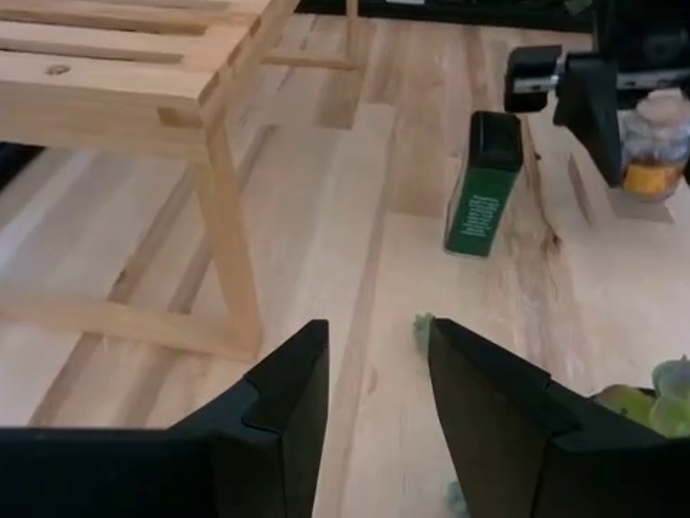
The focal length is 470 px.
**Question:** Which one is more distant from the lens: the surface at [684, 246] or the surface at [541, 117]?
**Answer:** I think the surface at [541, 117].

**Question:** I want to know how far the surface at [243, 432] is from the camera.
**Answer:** Maybe 5.7 cm.

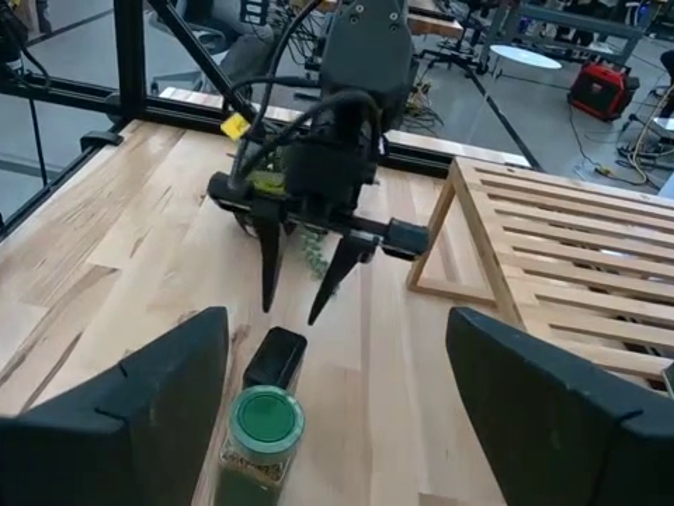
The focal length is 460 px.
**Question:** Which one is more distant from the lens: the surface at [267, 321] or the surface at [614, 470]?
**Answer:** I think the surface at [267, 321].

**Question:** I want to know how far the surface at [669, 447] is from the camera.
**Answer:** Maybe 5.3 cm.

